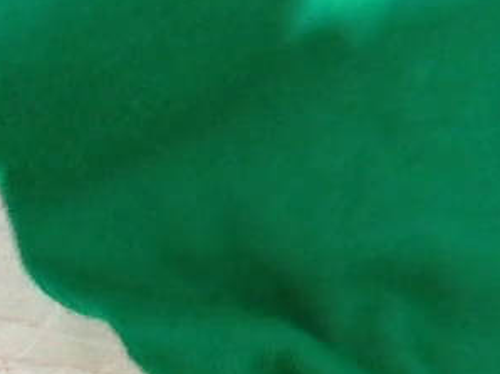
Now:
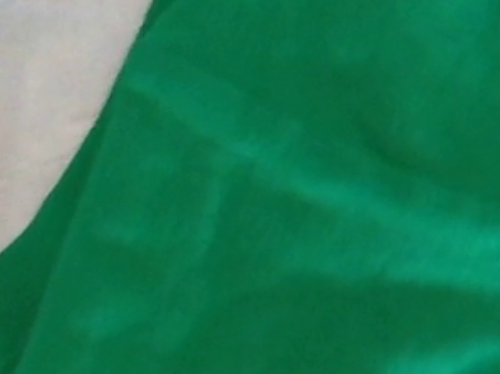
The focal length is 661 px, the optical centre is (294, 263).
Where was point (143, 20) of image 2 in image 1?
out of view
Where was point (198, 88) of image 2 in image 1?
out of view
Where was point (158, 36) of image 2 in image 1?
out of view
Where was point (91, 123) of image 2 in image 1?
out of view
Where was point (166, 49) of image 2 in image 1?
out of view
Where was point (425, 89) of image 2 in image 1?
out of view
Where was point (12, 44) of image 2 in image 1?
out of view
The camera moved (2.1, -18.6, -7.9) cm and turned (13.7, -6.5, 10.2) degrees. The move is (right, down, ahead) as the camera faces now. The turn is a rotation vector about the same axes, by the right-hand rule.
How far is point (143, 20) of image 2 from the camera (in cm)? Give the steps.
Same point in image 1: out of view, so can't triangulate
Depth ≈ 12.8 cm
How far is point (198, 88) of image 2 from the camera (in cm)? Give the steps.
Same point in image 1: out of view, so can't triangulate
Depth ≈ 12.3 cm
